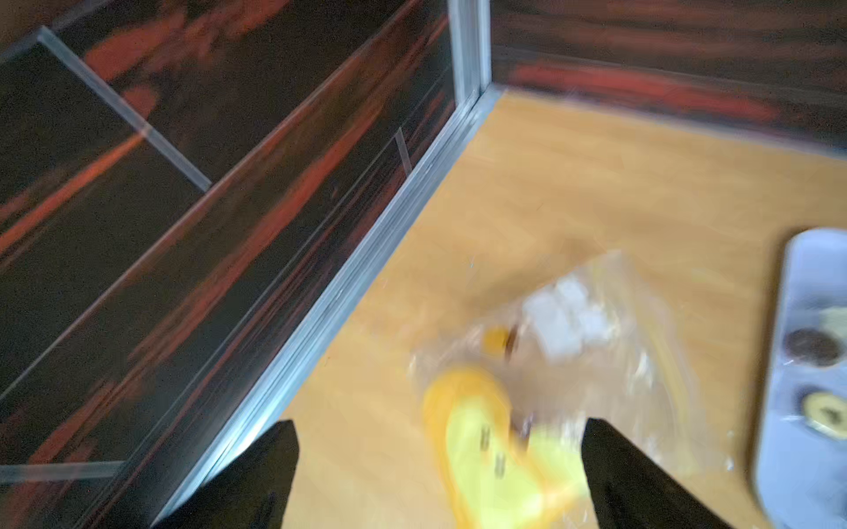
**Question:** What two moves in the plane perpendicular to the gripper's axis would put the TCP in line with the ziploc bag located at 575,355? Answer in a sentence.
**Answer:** Shift 0.137 metres to the right and 0.113 metres down.

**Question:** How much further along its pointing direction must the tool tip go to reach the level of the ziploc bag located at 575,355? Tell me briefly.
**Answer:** 0.159 metres along the approach axis.

